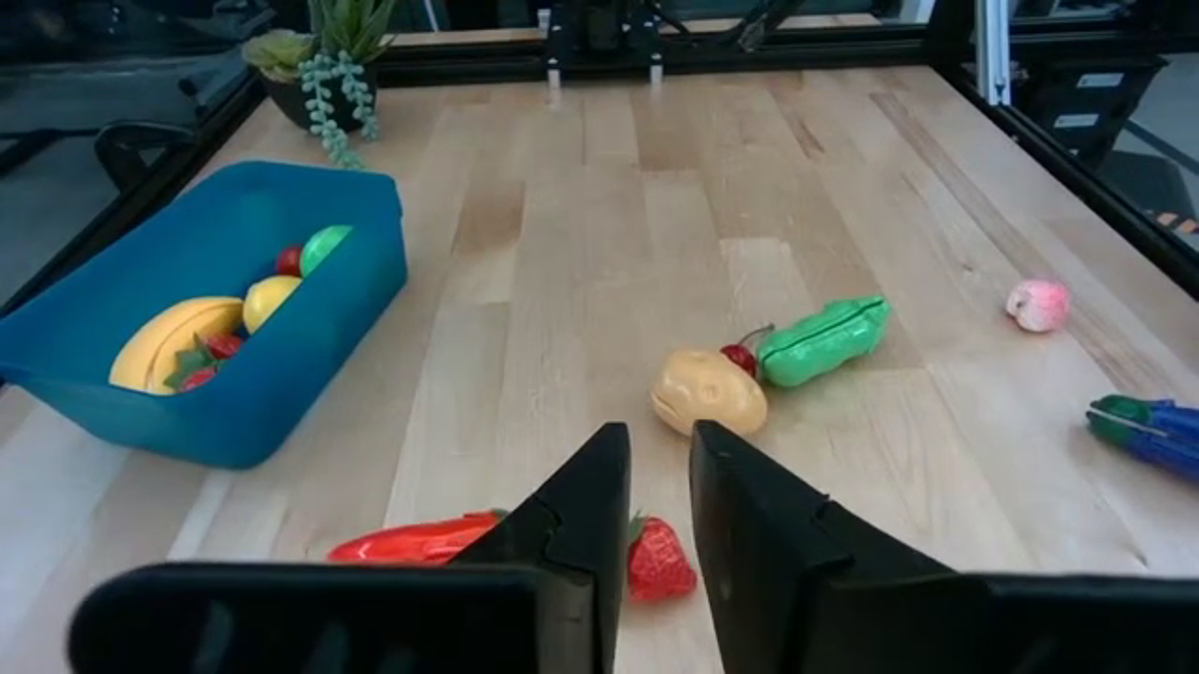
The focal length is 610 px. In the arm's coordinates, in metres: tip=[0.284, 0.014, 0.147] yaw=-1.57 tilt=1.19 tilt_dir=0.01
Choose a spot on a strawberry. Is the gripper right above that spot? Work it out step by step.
Strawberry: at (660, 568)
Going straight down, the gripper lands: below the picture
Error right in the picture ≈ 0.006 m
Error up in the picture ≈ 0.047 m
Picture right, in the arm's axes = (cos(yaw), sin(yaw)) = (cos(-1.57), sin(-1.57)) = (0.001, -1.000)
Picture up, in the arm's axes = (-sin(yaw), cos(yaw)) = (1.000, 0.001)
Move = error right · picture right + error up · picture up = 0.006 · (0.001, -1.000) + 0.047 · (1.000, 0.001) = (0.047, -0.006) m
New position = tip + move = (0.284, 0.014) + (0.047, -0.006) = (0.331, 0.008) m
Distance to move = √(0.047² + (-0.006)²) = 0.047 m
Lined up (within 0.02 m)? 0.047 ≥ 0.02, so no
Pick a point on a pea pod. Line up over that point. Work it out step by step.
Pea pod: at (834, 336)
Going straight down, the gripper lands: below the picture
Error right in the picture ≈ 0.105 m
Error up in the picture ≈ 0.168 m
Picture right, in the arm's axes = (cos(yaw), sin(yaw)) = (cos(-1.57), sin(-1.57)) = (0.001, -1.000)
Picture up, in the arm's axes = (-sin(yaw), cos(yaw)) = (1.000, 0.001)
Move = error right · picture right + error up · picture up = 0.105 · (0.001, -1.000) + 0.168 · (1.000, 0.001) = (0.168, -0.105) m
New position = tip + move = (0.284, 0.014) + (0.168, -0.105) = (0.452, -0.091) m
Distance to move = √(0.168² + (-0.105)²) = 0.198 m
Lined up before moving (within 0.02 m)? 0.198 ≥ 0.02, so no
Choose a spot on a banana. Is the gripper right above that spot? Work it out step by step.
Banana: at (207, 317)
Going straight down, the gripper lands: below the picture
Error right in the picture ≈ -0.239 m
Error up in the picture ≈ 0.194 m
Picture right, in the arm's axes = (cos(yaw), sin(yaw)) = (cos(-1.57), sin(-1.57)) = (0.001, -1.000)
Picture up, in the arm's axes = (-sin(yaw), cos(yaw)) = (1.000, 0.001)
Move = error right · picture right + error up · picture up = -0.239 · (0.001, -1.000) + 0.194 · (1.000, 0.001) = (0.194, 0.239) m
New position = tip + move = (0.284, 0.014) + (0.194, 0.239) = (0.478, 0.253) m
Distance to move = √(0.194² + 0.239²) = 0.308 m
Lined up (within 0.02 m)? 0.308 ≥ 0.02, so no
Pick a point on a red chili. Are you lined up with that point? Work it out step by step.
Red chili: at (418, 543)
Going straight down, the gripper lands: below the picture
Error right in the picture ≈ -0.088 m
Error up in the picture ≈ 0.056 m
Picture right, in the arm's axes = (cos(yaw), sin(yaw)) = (cos(-1.57), sin(-1.57)) = (0.001, -1.000)
Picture up, in the arm's axes = (-sin(yaw), cos(yaw)) = (1.000, 0.001)
Move = error right · picture right + error up · picture up = -0.088 · (0.001, -1.000) + 0.056 · (1.000, 0.001) = (0.056, 0.088) m
New position = tip + move = (0.284, 0.014) + (0.056, 0.088) = (0.340, 0.102) m
Distance to move = √(0.056² + 0.088²) = 0.104 m
Lined up (within 0.02 m)? 0.104 ≥ 0.02, so no
